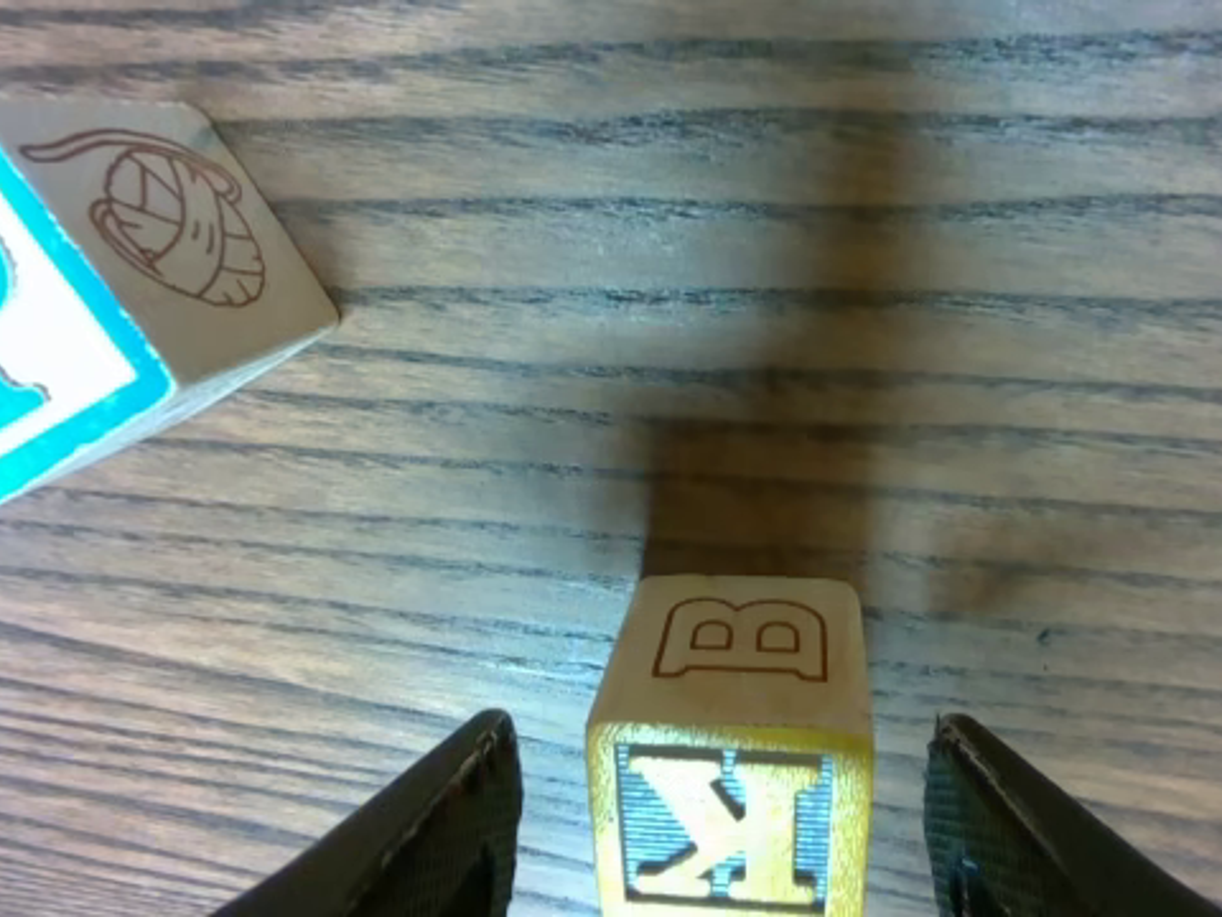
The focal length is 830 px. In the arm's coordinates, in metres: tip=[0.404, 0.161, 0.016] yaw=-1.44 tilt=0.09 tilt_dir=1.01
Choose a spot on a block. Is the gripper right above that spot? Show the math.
Block: at (729, 742)
Spot straight below the gripper: (716, 758)
Error right in the image ≈ 0.003 m
Error up in the image ≈ 0.012 m
Image right, in the arm's axes = (cos(yaw), sin(yaw)) = (cos(-1.44), sin(-1.44)) = (0.130, -0.991)
Image up, in the arm's axes = (-sin(yaw), cos(yaw)) = (0.991, 0.130)
Move = error right × image right + error up × image up = 0.003 × (0.130, -0.991) + 0.012 × (0.991, 0.130) = (0.012, -0.001) m
Target = tip + move = (0.404, 0.161) + (0.012, -0.001) = (0.416, 0.160) m
Length of the move = √(0.012² + (-0.001)²) = 0.012 m
Lined up (within 0.02 m)? 0.012 < 0.02, so yes
